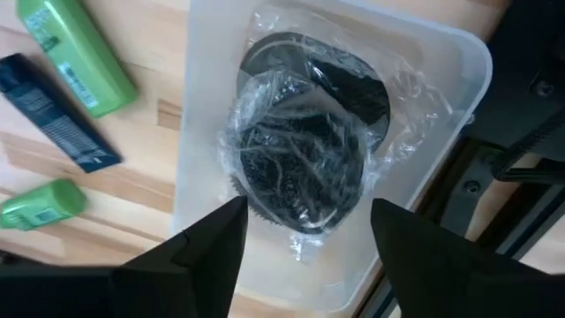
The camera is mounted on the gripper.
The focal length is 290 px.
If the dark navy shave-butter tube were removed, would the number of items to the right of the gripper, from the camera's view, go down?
No.
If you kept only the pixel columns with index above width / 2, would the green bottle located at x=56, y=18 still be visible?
No.
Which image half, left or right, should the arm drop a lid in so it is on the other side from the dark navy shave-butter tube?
Right.
